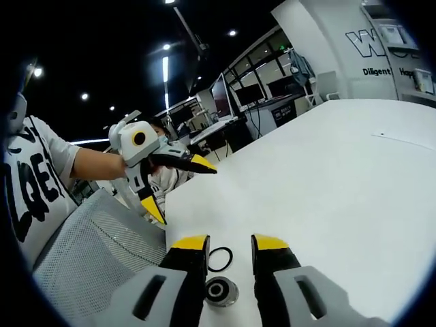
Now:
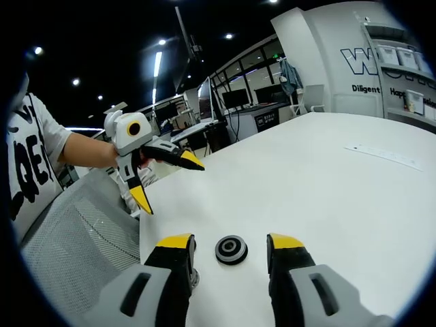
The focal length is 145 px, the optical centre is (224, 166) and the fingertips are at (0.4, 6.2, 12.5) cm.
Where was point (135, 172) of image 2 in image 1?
[146, 182]
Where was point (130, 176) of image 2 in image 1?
[140, 186]
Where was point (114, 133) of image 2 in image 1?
[119, 144]
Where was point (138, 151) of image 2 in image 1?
[147, 160]
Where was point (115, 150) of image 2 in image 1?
[123, 161]
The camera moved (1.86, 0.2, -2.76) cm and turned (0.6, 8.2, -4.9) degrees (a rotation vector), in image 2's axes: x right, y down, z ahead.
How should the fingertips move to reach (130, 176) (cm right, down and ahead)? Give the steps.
Same point in image 1: (140, 186)
Lens distortion: too large to triangulate
Depth ≈ 19.7 cm
Right of the camera ≈ -15.3 cm
Down from the camera ≈ 1.5 cm
From the fingertips = (right, down, depth) - fingertips = (-15.3, 1.5, 19.7) - (0.4, 6.2, 12.5) = (-15.7, -4.7, 7.2) cm
Between the fingers? no
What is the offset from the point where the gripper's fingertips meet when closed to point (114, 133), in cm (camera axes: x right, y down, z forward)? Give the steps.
Same point in image 1: (119, 144)
Lens distortion: too large to triangulate
Depth ≈ 19.9 cm
Right of the camera ≈ -20.0 cm
Down from the camera ≈ -6.1 cm
From the fingertips = (right, down, depth) - fingertips = (-20.0, -6.1, 19.9) - (0.4, 6.2, 12.5) = (-20.4, -12.3, 7.4) cm
Between the fingers? no
